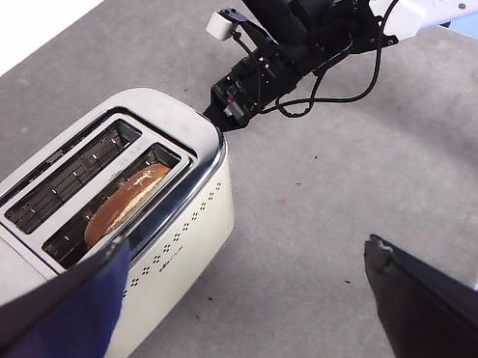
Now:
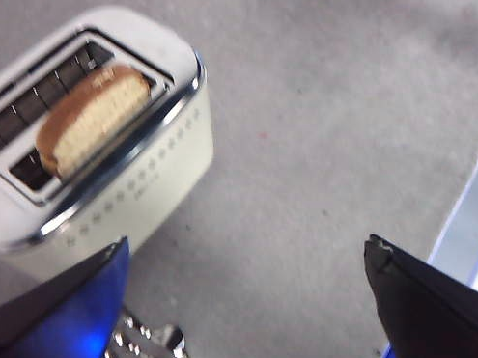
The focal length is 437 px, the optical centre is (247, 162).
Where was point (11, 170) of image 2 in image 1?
[43, 247]
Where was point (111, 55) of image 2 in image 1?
[139, 132]
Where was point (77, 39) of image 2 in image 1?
[108, 118]
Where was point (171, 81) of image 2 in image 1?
[194, 155]
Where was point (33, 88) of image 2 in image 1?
[68, 166]
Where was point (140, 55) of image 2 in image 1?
[165, 131]
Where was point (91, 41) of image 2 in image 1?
[120, 119]
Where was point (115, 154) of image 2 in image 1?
[141, 229]
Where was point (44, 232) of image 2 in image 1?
hidden
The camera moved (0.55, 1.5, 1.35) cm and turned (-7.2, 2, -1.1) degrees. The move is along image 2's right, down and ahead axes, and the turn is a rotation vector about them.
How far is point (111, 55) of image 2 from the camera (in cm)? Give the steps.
Same point in image 1: (139, 132)
Lens distortion: small
Without the rotation = (139, 132) rotated by (7.2, -2, 1.1) degrees = (122, 73)
Shift in y = 73 - 55 = 18 px
Pixels from centre = 73 - 162 = -89 px
Depth = (focal length × move down - pixels from centre × move ahead) / shift = (437 × 1.5 - (-89) × 1.35) / 18 = (655.5 - (-120.15)) / 18 = 775.65 / 18 = 43.1 cm
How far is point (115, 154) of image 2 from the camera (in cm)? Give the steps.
Same point in image 1: (141, 229)
Lens distortion: small
Without the rotation = (141, 229) rotated by (7.2, -2, 1.1) degrees = (125, 172)
Shift in y = 172 - 154 = 18 px
Pixels from centre = 172 - 162 = 10 px
Depth = (focal length × move down - pixels from centre × move ahead) / shift = (437 × 1.5 - 10 × 1.35) / 18 = (655.5 - 13.5) / 18 = 642 / 18 = 35.7 cm
